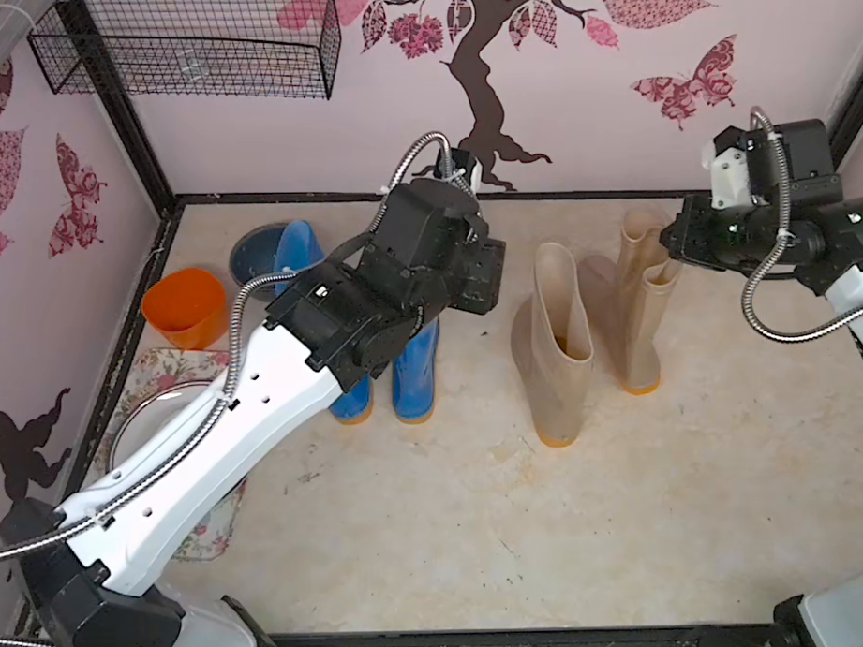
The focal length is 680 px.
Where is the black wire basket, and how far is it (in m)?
(241, 41), 0.816 m
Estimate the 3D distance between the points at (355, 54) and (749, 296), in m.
0.756
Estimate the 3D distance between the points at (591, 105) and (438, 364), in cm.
51.1
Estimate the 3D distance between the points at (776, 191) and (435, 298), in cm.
30.9
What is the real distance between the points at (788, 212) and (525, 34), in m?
0.611
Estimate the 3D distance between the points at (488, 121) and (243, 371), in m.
0.798
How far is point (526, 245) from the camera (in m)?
0.909
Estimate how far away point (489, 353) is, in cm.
103.0
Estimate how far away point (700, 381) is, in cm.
99.6
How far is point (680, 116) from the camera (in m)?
1.180
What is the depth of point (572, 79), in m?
1.118
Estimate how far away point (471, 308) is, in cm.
63.3
